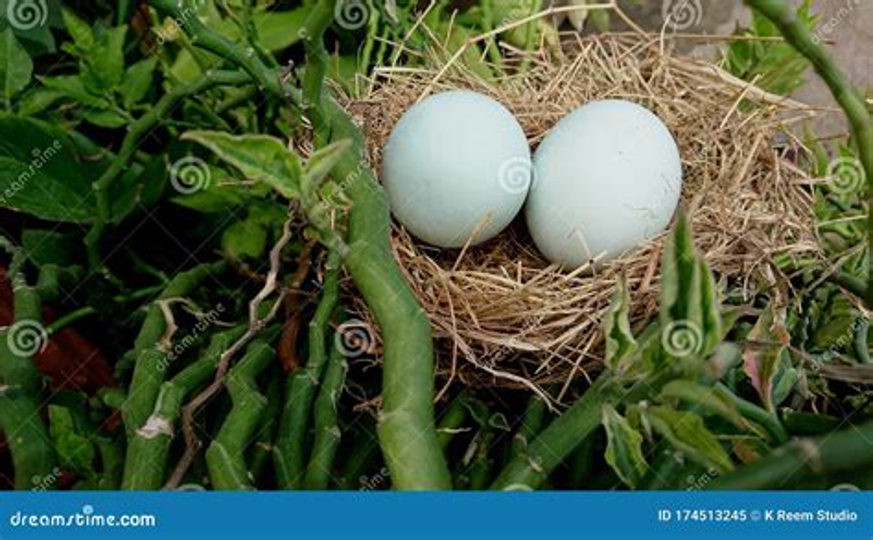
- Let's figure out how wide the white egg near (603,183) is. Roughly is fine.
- 5 centimeters
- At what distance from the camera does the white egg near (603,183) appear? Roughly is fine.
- The camera is 66 centimeters from the white egg near (603,183).
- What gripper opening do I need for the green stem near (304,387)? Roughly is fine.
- Just about 1 centimeter.
